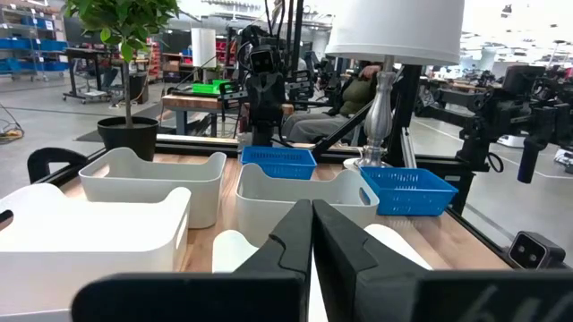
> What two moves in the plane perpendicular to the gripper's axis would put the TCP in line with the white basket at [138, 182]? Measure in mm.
left 222 millimetres, then down 108 millimetres
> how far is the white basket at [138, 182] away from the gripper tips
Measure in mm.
370 millimetres
